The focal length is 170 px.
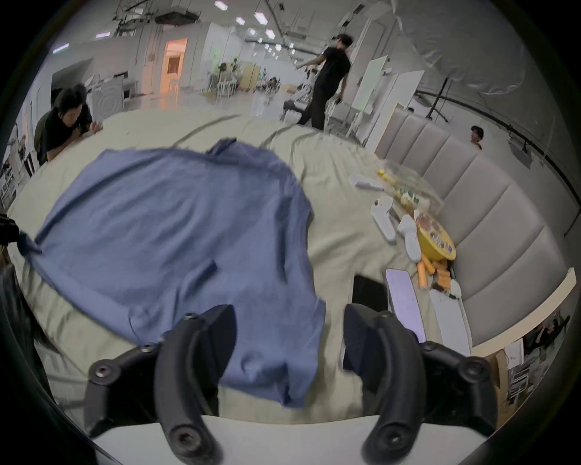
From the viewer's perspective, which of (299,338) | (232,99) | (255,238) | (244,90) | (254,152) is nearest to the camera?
(299,338)

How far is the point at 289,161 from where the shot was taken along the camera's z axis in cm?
49.2

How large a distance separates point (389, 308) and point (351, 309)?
220mm

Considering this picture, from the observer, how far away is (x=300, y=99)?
3.119m

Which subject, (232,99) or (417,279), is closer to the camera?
(417,279)

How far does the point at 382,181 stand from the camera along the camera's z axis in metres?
0.634

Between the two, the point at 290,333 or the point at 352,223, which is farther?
the point at 352,223

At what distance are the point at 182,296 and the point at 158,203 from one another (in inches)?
7.54

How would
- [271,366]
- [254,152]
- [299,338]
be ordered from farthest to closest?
[254,152], [299,338], [271,366]

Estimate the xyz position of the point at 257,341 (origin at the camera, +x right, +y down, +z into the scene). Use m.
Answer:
(-0.039, 0.129, 0.175)

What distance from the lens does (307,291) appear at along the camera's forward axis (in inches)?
9.27

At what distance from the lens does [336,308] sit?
23.6 centimetres

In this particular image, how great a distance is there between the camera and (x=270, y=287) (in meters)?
0.227

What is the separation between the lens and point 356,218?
39.7 cm

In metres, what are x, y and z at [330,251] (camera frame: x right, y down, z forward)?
(0.073, 0.035, 0.305)

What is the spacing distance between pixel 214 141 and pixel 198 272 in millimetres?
452

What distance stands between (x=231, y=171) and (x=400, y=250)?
0.457 meters

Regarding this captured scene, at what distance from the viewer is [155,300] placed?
0.541 feet

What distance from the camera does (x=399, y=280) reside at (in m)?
0.296

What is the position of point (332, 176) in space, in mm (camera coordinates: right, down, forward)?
(130, -177, 509)

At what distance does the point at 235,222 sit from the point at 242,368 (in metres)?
0.223

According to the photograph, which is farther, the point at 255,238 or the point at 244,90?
the point at 244,90

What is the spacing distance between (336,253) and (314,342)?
170 mm
